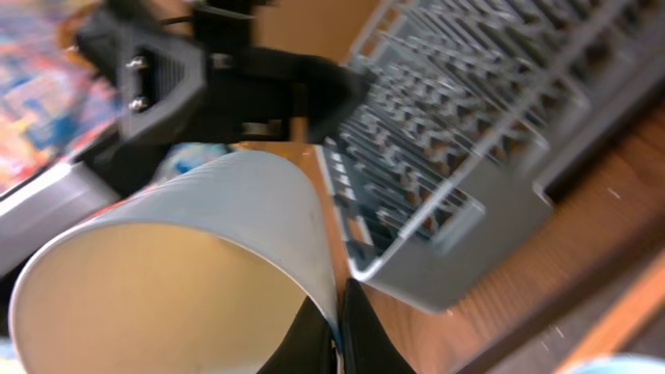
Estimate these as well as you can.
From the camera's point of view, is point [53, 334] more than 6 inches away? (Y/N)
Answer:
N
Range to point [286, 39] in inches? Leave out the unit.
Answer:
31.5
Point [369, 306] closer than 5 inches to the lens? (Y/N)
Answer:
Y
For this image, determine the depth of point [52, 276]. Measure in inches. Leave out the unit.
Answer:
3.1
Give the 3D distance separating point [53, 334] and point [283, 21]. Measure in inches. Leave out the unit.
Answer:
31.9
